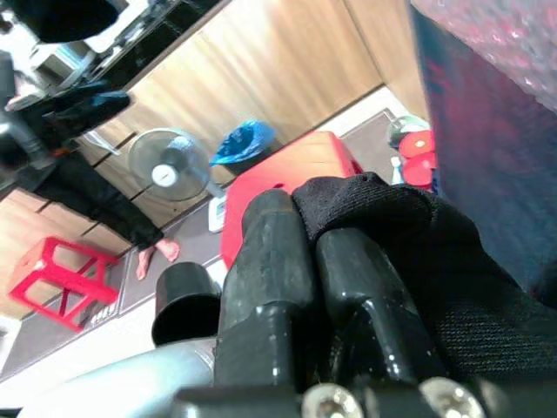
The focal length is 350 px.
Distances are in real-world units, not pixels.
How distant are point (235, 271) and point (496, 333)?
0.067 metres

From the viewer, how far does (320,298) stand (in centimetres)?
6.1

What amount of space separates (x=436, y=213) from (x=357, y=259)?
33 mm

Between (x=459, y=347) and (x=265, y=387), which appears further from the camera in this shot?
(x=459, y=347)

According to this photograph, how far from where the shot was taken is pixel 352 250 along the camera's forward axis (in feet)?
0.215

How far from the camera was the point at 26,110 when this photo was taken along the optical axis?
312 millimetres

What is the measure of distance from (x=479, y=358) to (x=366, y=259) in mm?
42

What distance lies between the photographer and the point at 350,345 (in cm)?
6.1

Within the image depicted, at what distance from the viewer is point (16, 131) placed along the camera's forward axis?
0.995ft

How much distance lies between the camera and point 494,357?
81 mm

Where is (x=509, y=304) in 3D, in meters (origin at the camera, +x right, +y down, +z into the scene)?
(0.060, 0.026, 0.090)

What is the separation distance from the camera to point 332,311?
6.0cm

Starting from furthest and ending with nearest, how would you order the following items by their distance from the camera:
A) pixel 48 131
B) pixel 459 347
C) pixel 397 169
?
pixel 397 169, pixel 48 131, pixel 459 347

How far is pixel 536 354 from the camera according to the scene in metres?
0.080

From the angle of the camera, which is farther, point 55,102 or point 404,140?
point 404,140

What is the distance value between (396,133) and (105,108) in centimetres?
83.6

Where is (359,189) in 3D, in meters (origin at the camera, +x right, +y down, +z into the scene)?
(0.018, -0.003, 0.080)

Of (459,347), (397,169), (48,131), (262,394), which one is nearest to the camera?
(262,394)

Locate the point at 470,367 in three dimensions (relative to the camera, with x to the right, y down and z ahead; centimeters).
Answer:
(4.3, 3.6, 7.8)

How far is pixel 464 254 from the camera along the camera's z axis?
9.2cm

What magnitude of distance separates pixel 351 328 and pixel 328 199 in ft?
0.097

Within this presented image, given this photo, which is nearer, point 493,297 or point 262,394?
point 262,394

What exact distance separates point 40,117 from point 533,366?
0.381 m
